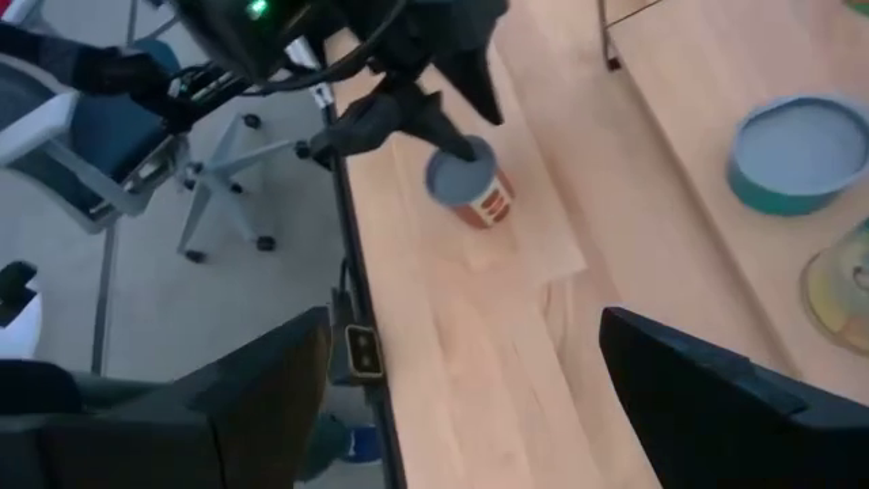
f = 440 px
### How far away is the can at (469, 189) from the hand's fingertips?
Estimated at 25.5 cm.

